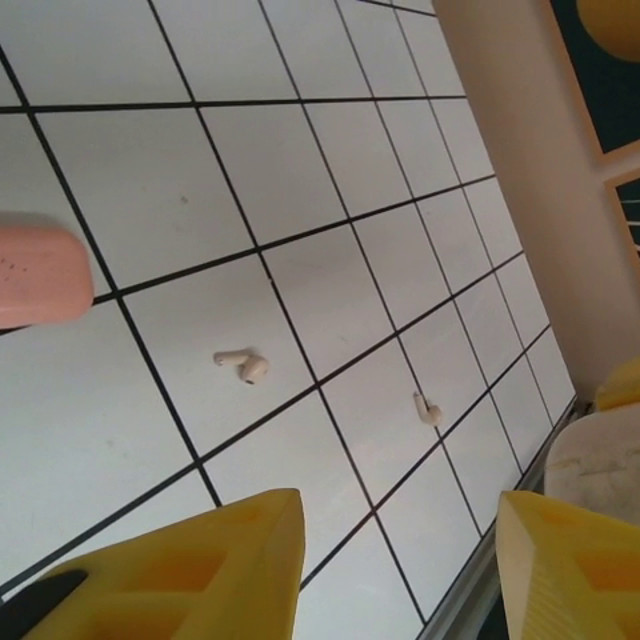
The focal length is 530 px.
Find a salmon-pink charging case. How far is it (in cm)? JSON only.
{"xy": [28, 272], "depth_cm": 22.7}
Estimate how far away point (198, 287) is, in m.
0.311
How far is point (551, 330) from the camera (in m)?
0.676
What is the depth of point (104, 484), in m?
0.251
